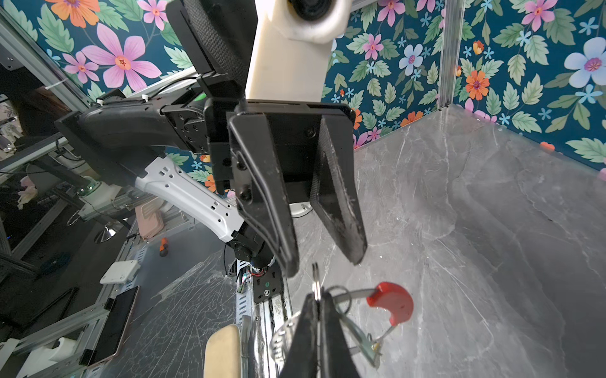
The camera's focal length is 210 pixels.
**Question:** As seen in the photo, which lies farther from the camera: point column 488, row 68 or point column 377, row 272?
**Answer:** Point column 488, row 68

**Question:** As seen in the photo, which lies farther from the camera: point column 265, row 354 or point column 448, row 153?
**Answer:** Point column 448, row 153

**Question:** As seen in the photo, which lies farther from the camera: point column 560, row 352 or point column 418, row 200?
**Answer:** Point column 418, row 200

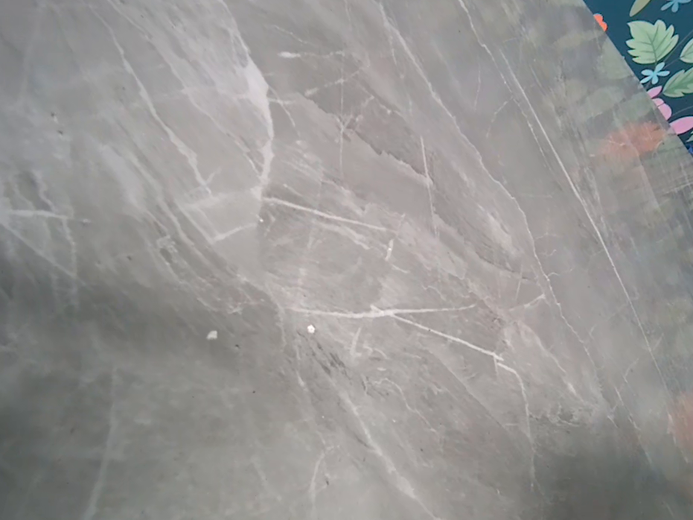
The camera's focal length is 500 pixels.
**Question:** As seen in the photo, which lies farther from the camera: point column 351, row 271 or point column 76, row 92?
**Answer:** Point column 351, row 271

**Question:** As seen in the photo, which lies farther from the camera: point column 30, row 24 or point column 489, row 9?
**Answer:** Point column 489, row 9

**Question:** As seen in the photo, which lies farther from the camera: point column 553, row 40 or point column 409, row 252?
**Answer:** Point column 553, row 40

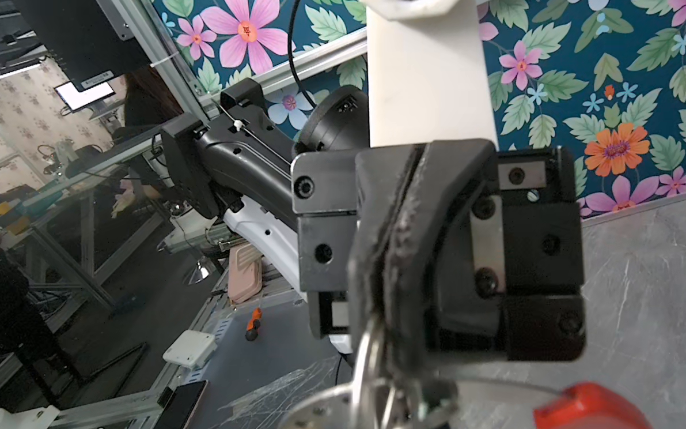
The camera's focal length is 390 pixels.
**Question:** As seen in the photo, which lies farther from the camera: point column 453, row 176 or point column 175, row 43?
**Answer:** Point column 175, row 43

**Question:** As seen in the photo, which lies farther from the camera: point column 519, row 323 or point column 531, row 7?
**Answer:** Point column 531, row 7

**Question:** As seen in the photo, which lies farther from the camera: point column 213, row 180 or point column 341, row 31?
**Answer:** Point column 341, row 31

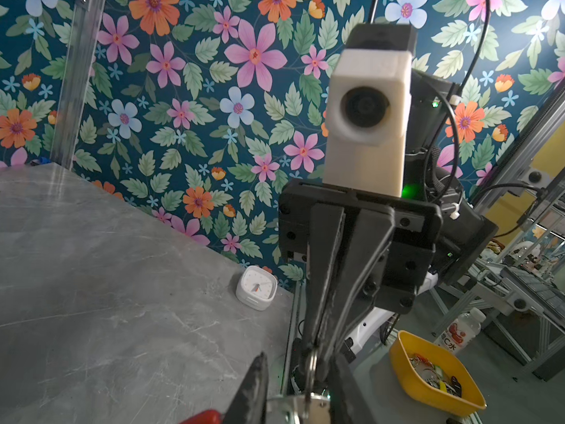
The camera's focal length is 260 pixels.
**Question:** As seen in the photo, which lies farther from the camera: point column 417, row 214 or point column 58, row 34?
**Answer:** Point column 58, row 34

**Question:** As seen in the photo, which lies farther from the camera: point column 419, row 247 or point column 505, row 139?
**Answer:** Point column 505, row 139

